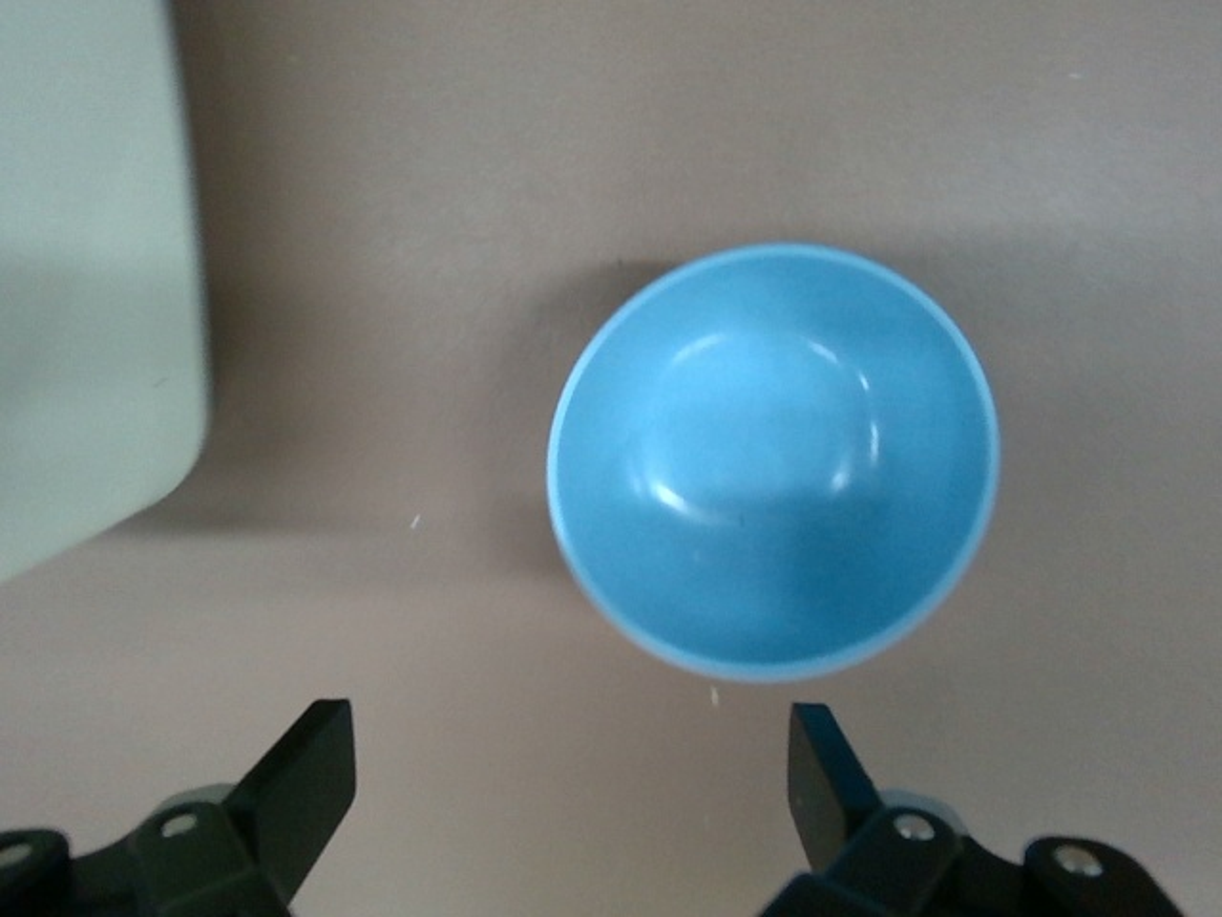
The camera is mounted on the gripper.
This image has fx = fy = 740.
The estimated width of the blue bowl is 0.136m.
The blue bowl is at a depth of 0.262m.
